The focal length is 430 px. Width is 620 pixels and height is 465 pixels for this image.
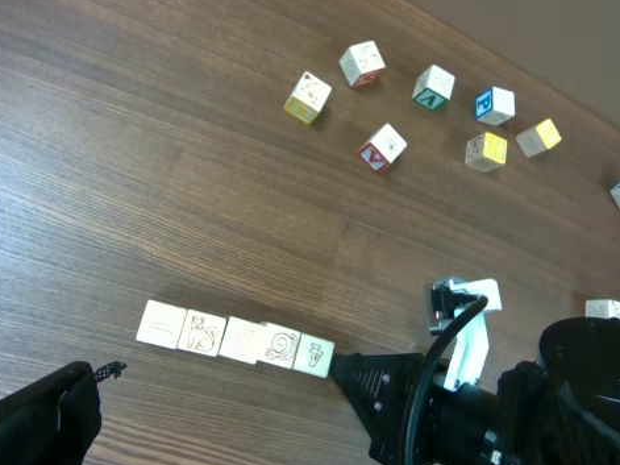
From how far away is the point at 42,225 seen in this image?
32.3cm

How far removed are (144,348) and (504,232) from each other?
388 mm

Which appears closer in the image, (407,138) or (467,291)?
(467,291)

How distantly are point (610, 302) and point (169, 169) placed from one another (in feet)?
1.600

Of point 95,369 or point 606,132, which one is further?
point 606,132

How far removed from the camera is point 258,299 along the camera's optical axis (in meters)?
0.370

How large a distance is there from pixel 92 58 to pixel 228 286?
8.86 inches

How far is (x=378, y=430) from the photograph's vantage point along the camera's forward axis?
285 mm

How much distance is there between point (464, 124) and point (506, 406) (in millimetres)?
335

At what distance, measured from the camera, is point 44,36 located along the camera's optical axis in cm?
34.9

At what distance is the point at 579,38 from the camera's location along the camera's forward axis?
0.480 m

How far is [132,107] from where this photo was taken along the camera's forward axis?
1.192 ft

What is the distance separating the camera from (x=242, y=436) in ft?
1.129

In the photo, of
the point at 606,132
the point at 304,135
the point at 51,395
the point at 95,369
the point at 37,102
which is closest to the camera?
the point at 51,395

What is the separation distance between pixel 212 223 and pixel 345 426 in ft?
0.696

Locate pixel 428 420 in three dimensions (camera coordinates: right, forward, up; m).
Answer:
(0.074, 0.268, -0.118)

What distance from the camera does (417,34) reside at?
489 mm

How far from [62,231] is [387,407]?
0.274 meters

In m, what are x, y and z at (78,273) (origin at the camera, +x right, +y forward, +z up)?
(-0.178, 0.326, -0.031)

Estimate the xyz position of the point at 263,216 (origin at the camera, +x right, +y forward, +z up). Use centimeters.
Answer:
(-4.2, 38.5, 1.4)

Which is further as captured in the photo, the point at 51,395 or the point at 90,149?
the point at 90,149

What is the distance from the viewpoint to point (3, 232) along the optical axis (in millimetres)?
314

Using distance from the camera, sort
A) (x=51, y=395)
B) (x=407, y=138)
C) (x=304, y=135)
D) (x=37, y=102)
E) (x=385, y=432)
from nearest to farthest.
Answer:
(x=51, y=395) < (x=385, y=432) < (x=37, y=102) < (x=304, y=135) < (x=407, y=138)
